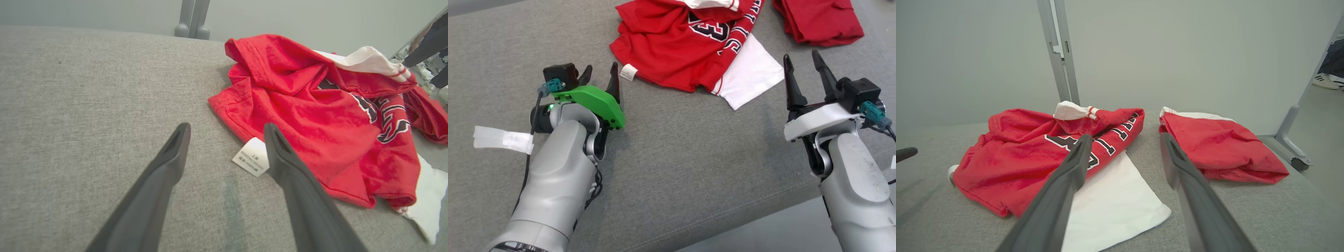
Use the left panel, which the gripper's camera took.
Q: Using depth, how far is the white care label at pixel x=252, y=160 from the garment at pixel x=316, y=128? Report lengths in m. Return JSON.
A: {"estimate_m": 0.072}
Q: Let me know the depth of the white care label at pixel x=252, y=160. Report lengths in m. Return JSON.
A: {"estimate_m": 0.149}
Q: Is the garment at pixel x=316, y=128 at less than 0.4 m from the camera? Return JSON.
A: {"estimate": true}
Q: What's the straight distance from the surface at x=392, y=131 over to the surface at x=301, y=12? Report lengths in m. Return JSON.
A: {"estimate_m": 0.547}
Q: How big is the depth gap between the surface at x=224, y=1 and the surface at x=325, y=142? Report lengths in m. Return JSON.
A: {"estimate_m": 0.332}
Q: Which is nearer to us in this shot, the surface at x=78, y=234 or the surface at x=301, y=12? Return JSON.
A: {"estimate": "surface at x=78, y=234"}
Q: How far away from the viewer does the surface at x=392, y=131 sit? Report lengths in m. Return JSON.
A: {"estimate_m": 0.210}
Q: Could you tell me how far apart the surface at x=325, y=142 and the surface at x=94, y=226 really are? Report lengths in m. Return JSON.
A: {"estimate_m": 0.179}
